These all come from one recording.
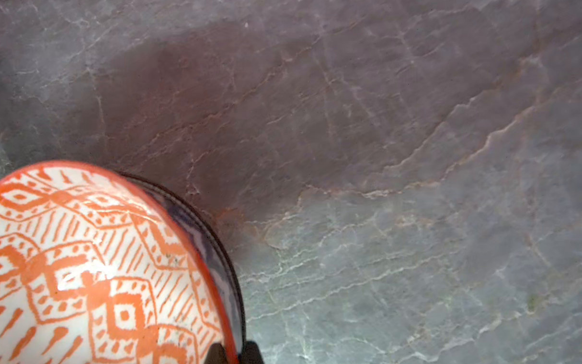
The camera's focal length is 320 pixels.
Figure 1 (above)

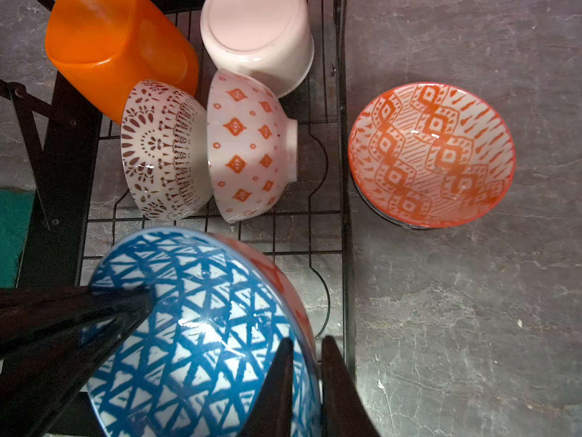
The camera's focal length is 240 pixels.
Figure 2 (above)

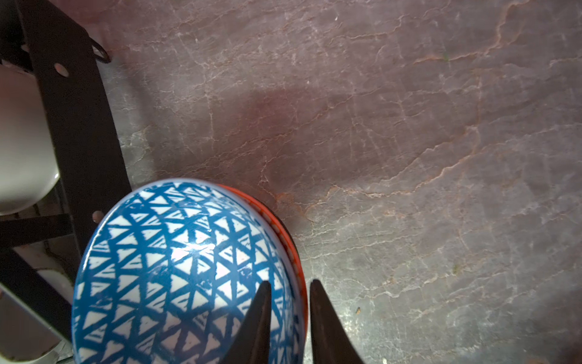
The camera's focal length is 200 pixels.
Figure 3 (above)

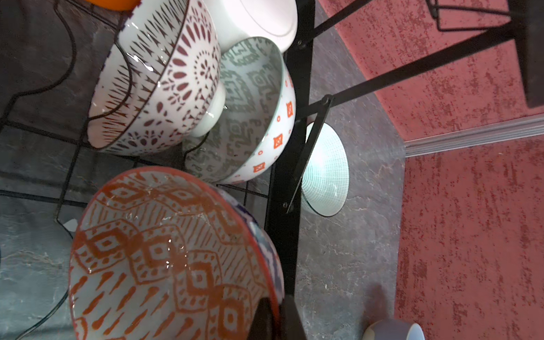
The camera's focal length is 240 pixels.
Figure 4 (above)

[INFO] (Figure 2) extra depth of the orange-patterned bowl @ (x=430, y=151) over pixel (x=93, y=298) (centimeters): 10
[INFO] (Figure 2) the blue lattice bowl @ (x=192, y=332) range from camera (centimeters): 15
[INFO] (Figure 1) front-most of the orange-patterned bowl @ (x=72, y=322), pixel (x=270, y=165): orange-patterned bowl @ (x=72, y=322)
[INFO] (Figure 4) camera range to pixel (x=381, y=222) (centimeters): 52
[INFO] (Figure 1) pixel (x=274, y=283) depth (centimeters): 18
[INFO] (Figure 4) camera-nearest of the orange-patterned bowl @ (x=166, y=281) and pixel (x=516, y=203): orange-patterned bowl @ (x=166, y=281)
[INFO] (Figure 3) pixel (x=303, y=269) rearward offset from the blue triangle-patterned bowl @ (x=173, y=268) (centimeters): 6
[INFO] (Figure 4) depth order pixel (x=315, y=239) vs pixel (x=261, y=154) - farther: pixel (x=315, y=239)
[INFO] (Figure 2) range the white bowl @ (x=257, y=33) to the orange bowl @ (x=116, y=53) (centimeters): 12
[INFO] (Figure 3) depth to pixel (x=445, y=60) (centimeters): 19
